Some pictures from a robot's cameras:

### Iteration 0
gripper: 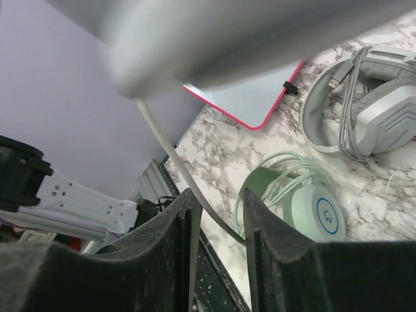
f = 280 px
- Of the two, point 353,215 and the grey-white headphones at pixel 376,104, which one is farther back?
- Point 353,215

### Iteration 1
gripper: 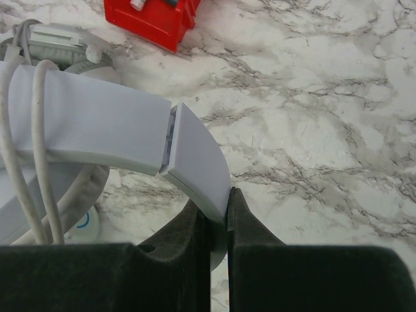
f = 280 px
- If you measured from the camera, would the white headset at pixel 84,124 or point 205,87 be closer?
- The white headset at pixel 84,124
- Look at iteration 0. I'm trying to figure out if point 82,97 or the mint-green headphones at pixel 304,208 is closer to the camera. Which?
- The mint-green headphones at pixel 304,208

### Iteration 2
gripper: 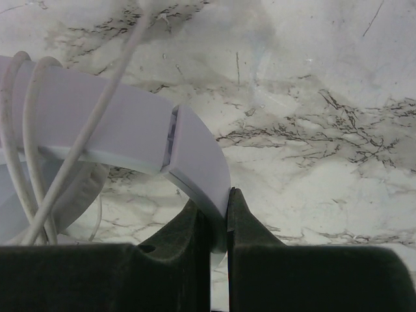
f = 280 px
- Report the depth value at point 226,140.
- 223mm
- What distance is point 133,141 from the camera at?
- 83mm
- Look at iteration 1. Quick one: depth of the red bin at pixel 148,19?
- 460mm
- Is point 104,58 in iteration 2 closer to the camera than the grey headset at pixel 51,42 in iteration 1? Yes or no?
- Yes
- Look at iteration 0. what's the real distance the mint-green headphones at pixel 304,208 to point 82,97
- 630mm
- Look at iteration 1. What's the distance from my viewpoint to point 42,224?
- 86mm
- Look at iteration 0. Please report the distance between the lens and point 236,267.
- 520mm
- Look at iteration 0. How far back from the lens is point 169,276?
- 74mm
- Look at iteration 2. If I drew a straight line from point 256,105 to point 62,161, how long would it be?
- 146mm
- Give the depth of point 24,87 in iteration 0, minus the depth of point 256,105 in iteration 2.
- 489mm
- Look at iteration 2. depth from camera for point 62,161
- 80mm
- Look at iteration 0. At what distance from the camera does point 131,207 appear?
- 567mm
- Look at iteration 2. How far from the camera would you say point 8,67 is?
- 91mm
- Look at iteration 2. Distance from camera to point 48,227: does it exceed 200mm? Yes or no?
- No
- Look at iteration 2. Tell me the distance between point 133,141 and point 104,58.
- 133mm
